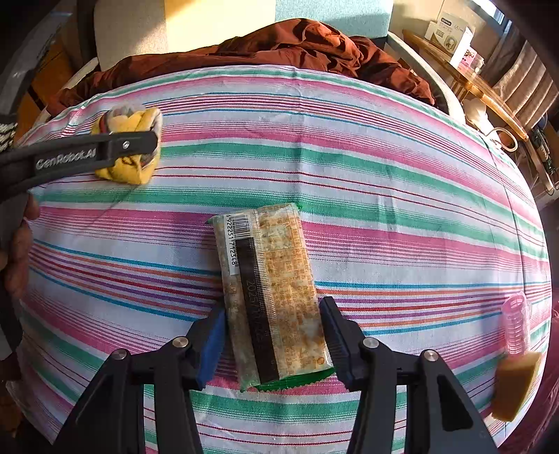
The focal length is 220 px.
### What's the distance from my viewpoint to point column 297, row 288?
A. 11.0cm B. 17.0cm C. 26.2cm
A

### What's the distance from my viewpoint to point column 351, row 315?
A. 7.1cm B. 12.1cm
B

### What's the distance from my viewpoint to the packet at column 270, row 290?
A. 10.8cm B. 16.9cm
A

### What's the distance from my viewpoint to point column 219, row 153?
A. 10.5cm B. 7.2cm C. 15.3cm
C

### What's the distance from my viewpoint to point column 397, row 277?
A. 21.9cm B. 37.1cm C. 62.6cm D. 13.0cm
D

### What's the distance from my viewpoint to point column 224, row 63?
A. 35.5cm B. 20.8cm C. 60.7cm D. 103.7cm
B

